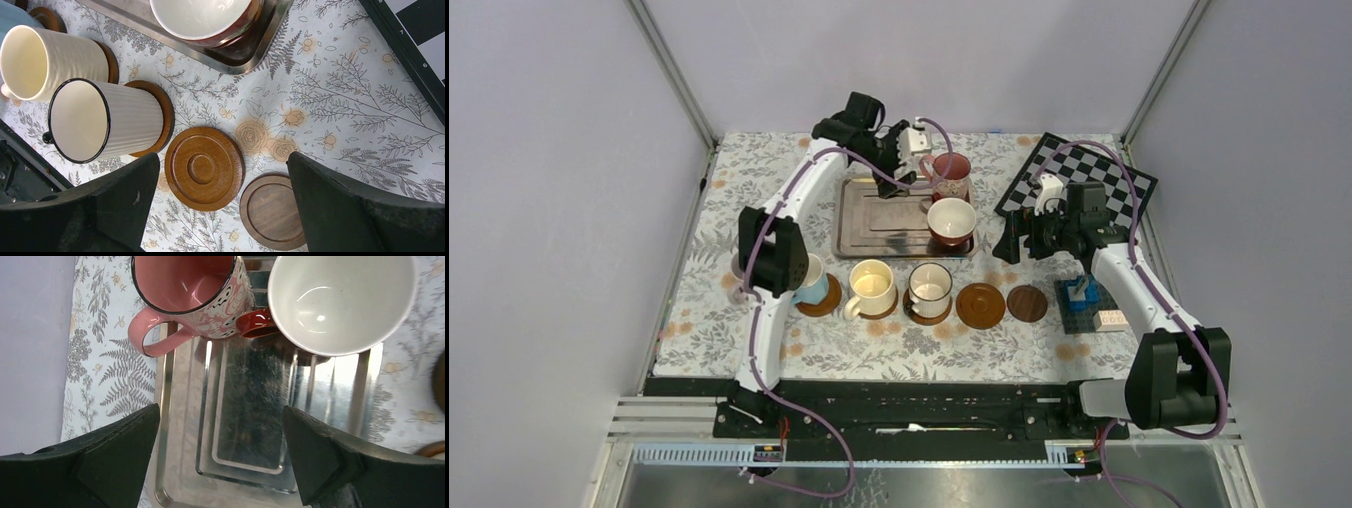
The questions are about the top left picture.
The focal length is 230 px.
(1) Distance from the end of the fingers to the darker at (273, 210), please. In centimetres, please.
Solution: 15
